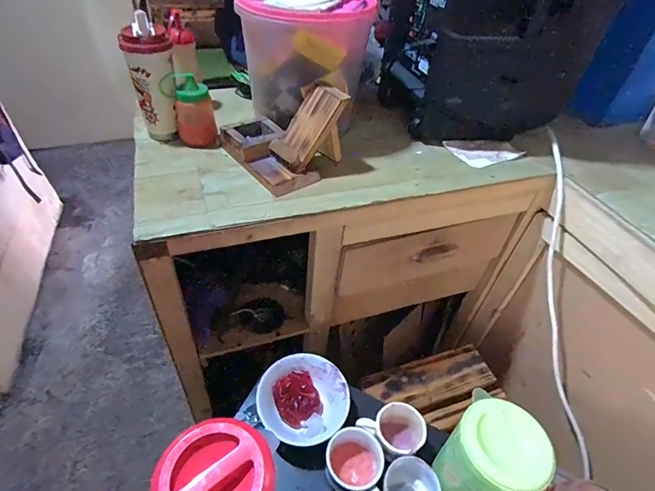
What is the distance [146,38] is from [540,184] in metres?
0.79

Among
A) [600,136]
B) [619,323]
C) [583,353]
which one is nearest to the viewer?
[619,323]

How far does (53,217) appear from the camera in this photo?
1967 millimetres

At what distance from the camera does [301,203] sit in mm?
645

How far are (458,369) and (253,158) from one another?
65.2cm

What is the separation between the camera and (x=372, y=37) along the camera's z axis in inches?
36.24

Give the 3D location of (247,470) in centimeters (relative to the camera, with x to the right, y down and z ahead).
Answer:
(-8.9, 24.6, 41.8)

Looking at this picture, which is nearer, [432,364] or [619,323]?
[619,323]

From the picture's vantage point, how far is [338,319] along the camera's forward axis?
2.989 ft

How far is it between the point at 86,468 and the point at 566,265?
61.61 inches

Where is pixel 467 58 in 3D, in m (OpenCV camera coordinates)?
(0.270, -0.365, 0.760)

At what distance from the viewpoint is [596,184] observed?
770 millimetres

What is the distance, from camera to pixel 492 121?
2.722 feet

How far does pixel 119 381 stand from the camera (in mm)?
1481

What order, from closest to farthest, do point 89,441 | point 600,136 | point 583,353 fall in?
point 583,353 → point 600,136 → point 89,441

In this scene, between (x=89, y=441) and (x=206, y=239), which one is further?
(x=89, y=441)

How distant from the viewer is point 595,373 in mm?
810

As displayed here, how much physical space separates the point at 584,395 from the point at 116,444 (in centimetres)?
143.7

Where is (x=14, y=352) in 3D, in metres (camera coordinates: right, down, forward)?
(-1.137, 0.386, 1.352)

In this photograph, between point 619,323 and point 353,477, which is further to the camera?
point 619,323

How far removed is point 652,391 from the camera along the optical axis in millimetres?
712

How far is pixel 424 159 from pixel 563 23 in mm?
338

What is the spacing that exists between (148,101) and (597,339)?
3.241 ft
